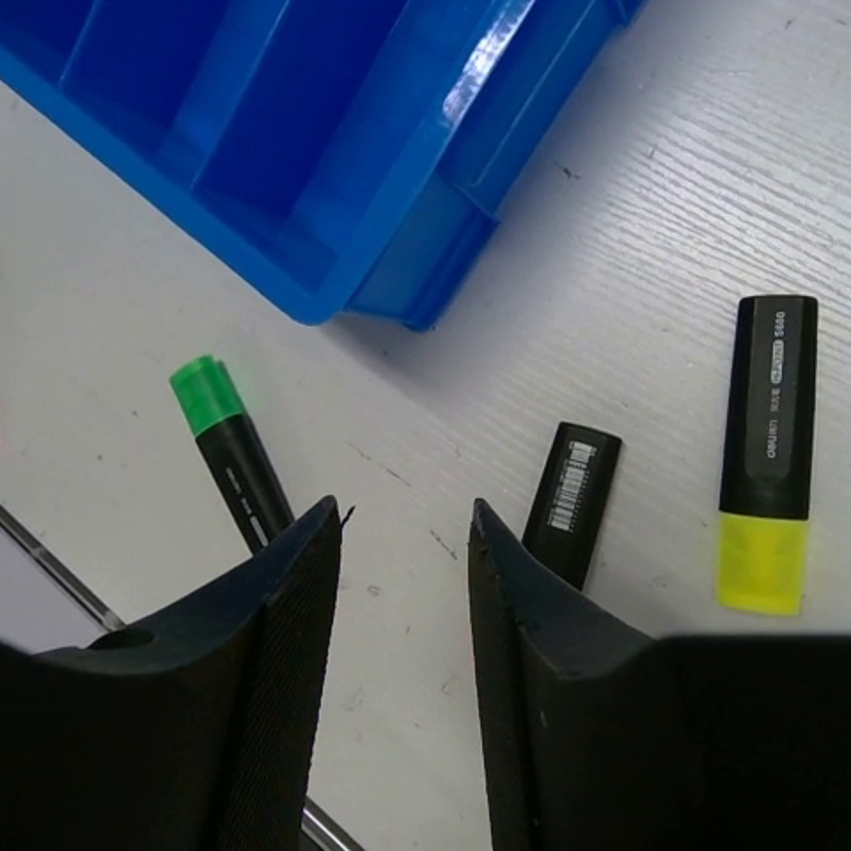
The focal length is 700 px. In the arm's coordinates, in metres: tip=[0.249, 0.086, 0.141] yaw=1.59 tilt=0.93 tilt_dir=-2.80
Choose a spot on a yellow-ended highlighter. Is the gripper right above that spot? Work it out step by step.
Yellow-ended highlighter: pixel (765, 486)
Where the gripper would land: (542, 473)
Error right in the picture ~ 0.075 m
Error up in the picture ~ -0.001 m
Picture right, in the arm's axes = (cos(yaw), sin(yaw)) = (cos(1.59), sin(1.59)) = (-0.019, 1.000)
Picture up, in the arm's axes = (-sin(yaw), cos(yaw)) = (-1.000, -0.019)
Move = error right * picture right + error up * picture up = 0.075 * (-0.019, 1.000) + (-0.001) * (-1.000, -0.019) = (0.000, 0.075) m
Target = tip + move = (0.249, 0.086) + (0.000, 0.075) = (0.249, 0.161) m
Distance to move = sqrt(0.000**2 + 0.075**2) = 0.075 m
Lined up (within 0.02 m)? 0.075 >= 0.02, so no
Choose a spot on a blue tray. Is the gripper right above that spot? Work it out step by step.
Blue tray: pixel (339, 142)
Where the gripper would land: (542, 473)
Error right in the picture ~ -0.089 m
Error up in the picture ~ 0.137 m
Picture right, in the arm's axes = (cos(yaw), sin(yaw)) = (cos(1.59), sin(1.59)) = (-0.019, 1.000)
Picture up, in the arm's axes = (-sin(yaw), cos(yaw)) = (-1.000, -0.019)
Move = error right * picture right + error up * picture up = -0.089 * (-0.019, 1.000) + 0.137 * (-1.000, -0.019) = (-0.135, -0.092) m
Target = tip + move = (0.249, 0.086) + (-0.135, -0.092) = (0.114, -0.006) m
Distance to move = sqrt((-0.135)**2 + (-0.092)**2) = 0.163 m
Lined up (within 0.02 m)? 0.163 >= 0.02, so no
